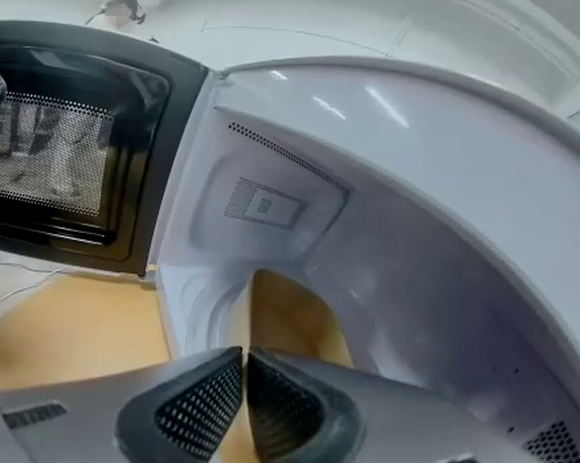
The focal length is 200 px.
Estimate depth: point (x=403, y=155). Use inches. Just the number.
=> 2.0
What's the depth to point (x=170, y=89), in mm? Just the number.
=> 121
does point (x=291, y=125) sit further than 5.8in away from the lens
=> no
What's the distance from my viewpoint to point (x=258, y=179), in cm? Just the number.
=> 24.0
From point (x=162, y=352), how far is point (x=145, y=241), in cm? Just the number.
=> 12.0
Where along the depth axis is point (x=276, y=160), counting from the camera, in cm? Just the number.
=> 21.7
